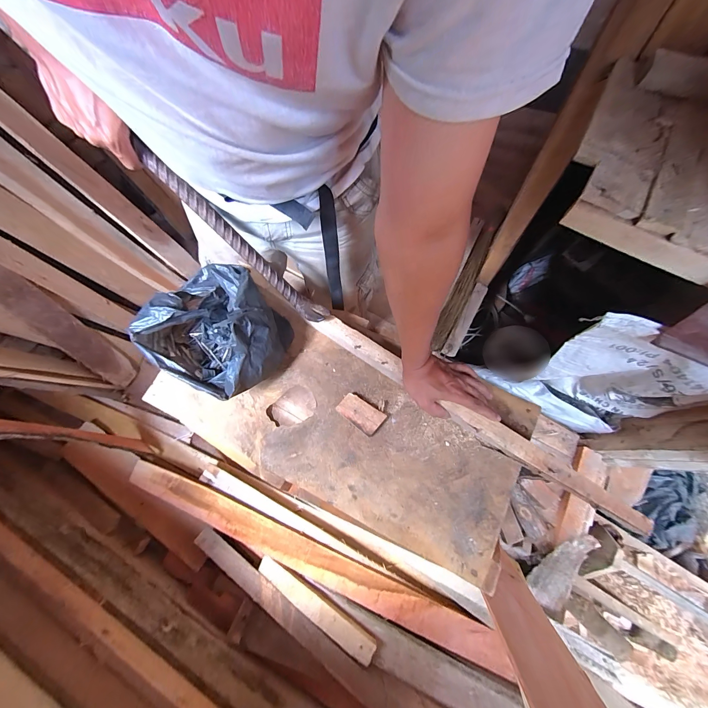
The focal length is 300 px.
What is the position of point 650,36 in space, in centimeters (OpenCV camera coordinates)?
(54.8, -58.7, 55.5)

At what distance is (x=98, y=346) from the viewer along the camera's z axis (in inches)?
42.43

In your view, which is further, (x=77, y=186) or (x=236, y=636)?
(x=77, y=186)

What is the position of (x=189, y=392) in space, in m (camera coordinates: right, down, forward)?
(-0.304, 0.072, 0.556)

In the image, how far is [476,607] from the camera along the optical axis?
816mm

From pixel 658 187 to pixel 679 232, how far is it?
3.34 inches

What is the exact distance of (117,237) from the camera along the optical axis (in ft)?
3.36

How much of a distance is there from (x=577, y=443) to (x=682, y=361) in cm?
50.5

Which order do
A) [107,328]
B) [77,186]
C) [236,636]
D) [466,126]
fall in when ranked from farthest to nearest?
[107,328]
[77,186]
[236,636]
[466,126]

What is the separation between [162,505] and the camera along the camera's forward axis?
101.5cm

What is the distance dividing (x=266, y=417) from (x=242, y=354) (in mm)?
132

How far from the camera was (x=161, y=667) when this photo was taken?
659 mm

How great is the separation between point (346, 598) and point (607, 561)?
2.675ft

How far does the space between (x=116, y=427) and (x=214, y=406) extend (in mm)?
881

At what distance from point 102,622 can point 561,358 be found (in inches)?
50.44

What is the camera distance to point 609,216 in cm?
49.6

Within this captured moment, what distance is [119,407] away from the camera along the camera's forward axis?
45.26 inches

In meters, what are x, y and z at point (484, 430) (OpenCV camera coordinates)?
(0.199, 0.117, 0.457)

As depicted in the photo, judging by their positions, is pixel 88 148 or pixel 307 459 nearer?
pixel 307 459

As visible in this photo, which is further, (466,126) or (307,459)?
(307,459)

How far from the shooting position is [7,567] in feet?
2.23

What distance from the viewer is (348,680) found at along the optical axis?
73.6 centimetres

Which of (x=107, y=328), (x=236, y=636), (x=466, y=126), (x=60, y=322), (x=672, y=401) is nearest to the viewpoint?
(x=466, y=126)
